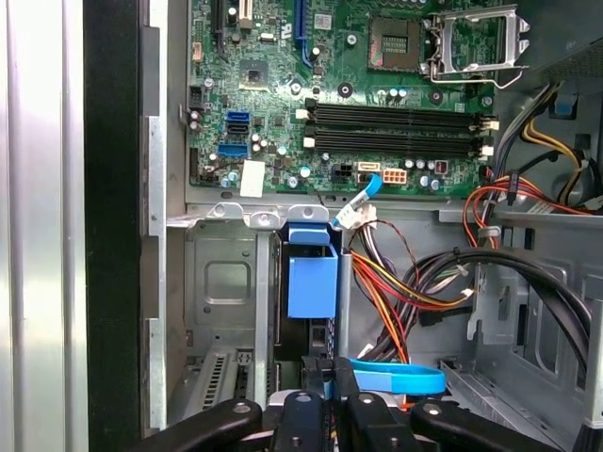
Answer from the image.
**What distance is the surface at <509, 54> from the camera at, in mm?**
It's about 288 mm away.

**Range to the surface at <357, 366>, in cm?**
17.7 cm or so.

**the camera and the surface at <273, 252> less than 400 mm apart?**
yep

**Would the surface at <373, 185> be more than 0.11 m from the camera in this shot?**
yep

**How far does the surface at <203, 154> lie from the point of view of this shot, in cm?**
The camera is 29.1 cm from the surface at <203, 154>.

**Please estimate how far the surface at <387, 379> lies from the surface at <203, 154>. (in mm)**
approx 212 mm

